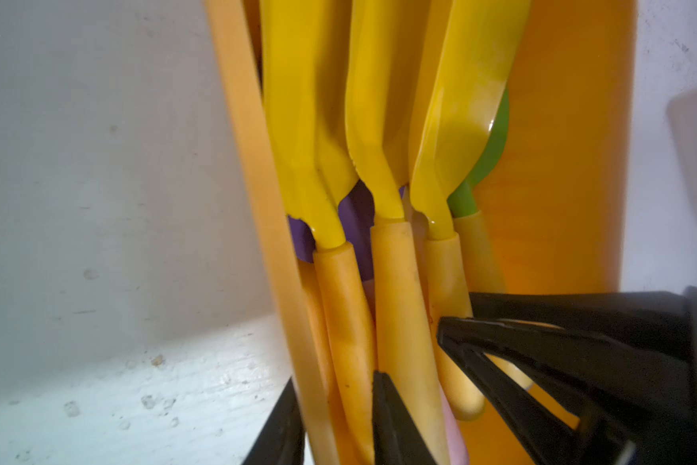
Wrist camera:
The depth at the narrow yellow shovel at (388, 24) is 95 mm.
To reach the broader yellow shovel at (307, 27), the hand has to go left.
Along the tool axis, the broader yellow shovel at (307, 27) sits beyond the tool tip by 51 mm.
